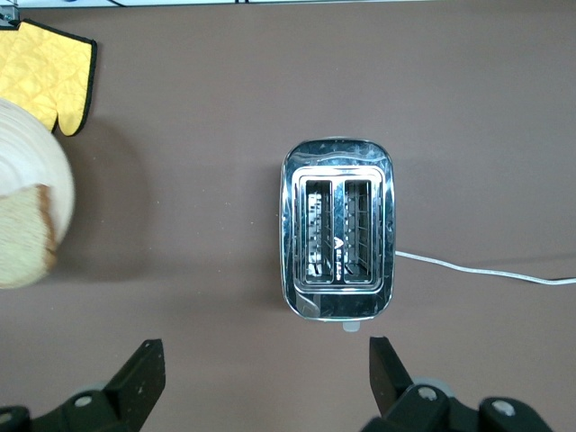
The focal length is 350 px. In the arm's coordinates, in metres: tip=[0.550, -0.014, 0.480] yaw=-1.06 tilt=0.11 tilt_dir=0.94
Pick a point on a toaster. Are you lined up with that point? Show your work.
Toaster: pixel (337, 188)
Going straight down, the gripper lands at: (291, 258)
Gap right in the picture ≈ 0.063 m
Gap up in the picture ≈ 0.094 m
Picture right, in the arm's axes = (cos(yaw), sin(yaw)) = (cos(-1.06), sin(-1.06)) = (0.489, -0.872)
Picture up, in the arm's axes = (-sin(yaw), cos(yaw)) = (0.872, 0.489)
Move = gap right × picture right + gap up × picture up = 0.063 × (0.489, -0.872) + 0.094 × (0.872, 0.489) = (0.113, -0.009) m
Target = tip + move = (0.550, -0.014) + (0.113, -0.009) = (0.663, -0.023) m
Distance to move = √(0.113² + (-0.009)²) = 0.113 m
Lined up (within 0.02 m)? 0.113 ≥ 0.02, so no
